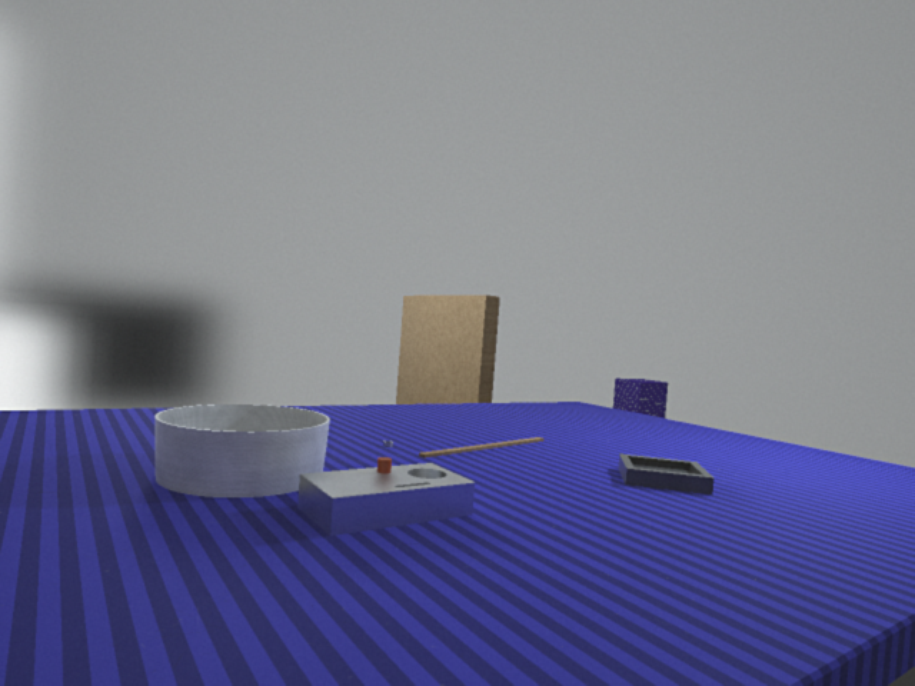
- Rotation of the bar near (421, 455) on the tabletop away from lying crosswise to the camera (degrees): 45
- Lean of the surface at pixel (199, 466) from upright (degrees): 4
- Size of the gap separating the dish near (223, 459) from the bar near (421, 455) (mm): 115
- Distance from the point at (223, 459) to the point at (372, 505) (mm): 121
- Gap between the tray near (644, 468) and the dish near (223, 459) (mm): 273
